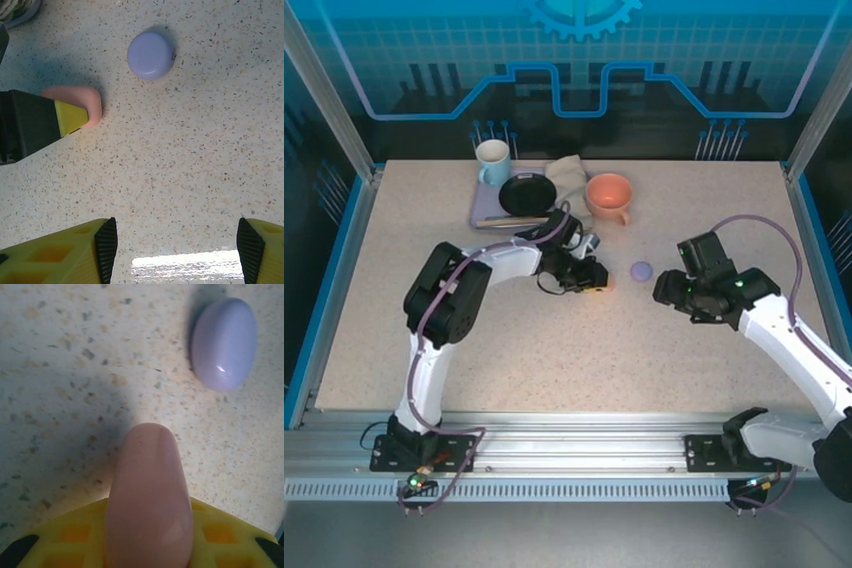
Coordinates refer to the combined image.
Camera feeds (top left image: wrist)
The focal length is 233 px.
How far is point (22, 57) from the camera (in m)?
0.309
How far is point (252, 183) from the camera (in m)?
0.220
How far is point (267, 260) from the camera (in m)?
0.065
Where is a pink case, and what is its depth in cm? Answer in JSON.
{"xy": [92, 100], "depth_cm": 24.8}
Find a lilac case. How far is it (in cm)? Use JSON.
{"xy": [151, 55], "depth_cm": 22.9}
